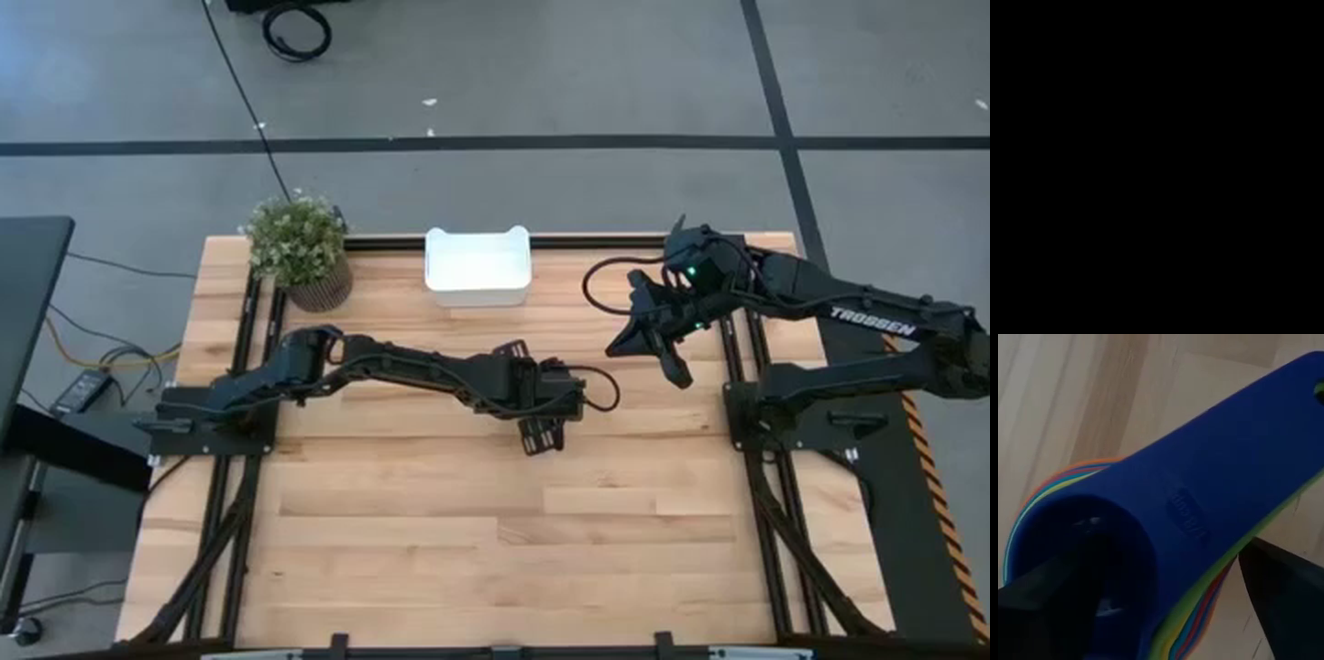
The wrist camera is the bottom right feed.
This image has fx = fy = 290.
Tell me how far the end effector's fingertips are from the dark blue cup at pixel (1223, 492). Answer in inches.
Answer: 1.5
